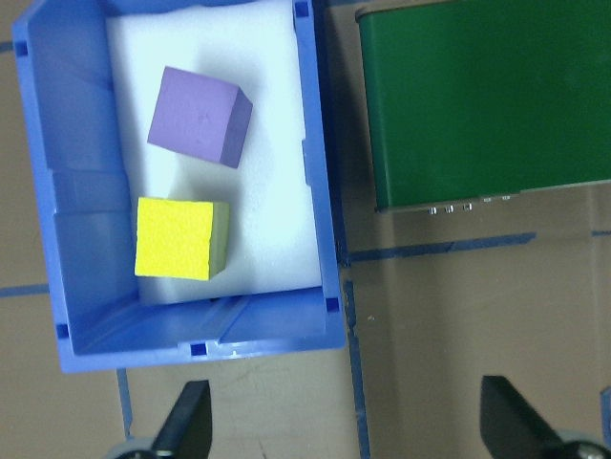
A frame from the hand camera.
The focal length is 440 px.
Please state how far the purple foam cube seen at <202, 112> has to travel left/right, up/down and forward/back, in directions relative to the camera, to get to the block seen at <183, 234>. left by 1.6 centimeters; down by 8.9 centimeters; forward by 0.8 centimeters
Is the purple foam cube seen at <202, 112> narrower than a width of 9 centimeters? yep
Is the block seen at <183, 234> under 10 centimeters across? yep
